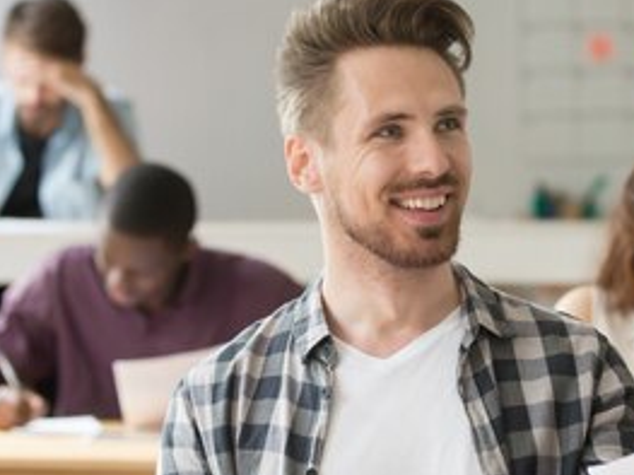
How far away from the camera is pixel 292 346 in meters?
2.58

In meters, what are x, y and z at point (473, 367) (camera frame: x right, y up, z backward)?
(0.18, -0.15, -2.51)

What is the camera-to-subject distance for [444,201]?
2492 millimetres

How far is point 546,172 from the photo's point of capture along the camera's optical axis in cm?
794

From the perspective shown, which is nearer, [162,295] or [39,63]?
[162,295]

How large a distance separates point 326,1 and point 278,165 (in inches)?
210

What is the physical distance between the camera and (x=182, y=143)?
26.2 ft

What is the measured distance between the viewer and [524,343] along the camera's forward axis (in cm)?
254

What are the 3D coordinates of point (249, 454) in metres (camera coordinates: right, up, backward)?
(-0.08, -0.25, -2.54)

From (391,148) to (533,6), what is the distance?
5461 millimetres

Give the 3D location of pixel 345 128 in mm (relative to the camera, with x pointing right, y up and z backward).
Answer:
(34, 125, -2558)

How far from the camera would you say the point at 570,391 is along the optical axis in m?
2.53

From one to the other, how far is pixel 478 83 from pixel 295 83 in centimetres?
530

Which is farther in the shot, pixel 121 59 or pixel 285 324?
pixel 121 59

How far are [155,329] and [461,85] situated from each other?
233 centimetres

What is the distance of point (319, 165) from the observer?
2.60 m

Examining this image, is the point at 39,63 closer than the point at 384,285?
No

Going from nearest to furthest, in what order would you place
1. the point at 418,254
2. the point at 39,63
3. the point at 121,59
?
the point at 418,254 < the point at 39,63 < the point at 121,59

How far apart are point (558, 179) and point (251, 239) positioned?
2480 millimetres

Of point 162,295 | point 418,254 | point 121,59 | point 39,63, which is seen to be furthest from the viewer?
point 121,59

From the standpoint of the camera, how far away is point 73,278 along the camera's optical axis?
16.0 feet

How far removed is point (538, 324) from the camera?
257 cm

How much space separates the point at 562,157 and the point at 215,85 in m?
1.27
